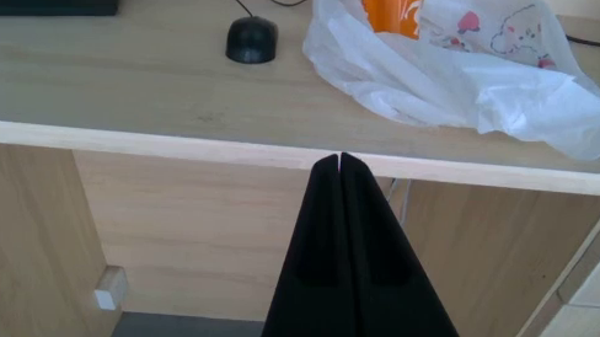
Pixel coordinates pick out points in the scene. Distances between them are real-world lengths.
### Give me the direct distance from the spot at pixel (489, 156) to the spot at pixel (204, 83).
About 23.7cm

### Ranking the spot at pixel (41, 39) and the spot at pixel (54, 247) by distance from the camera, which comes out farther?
The spot at pixel (54, 247)

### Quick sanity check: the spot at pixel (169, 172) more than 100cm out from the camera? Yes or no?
No

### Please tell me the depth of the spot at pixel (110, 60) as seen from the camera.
About 37.1cm

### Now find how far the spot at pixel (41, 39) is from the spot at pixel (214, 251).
About 66.3cm

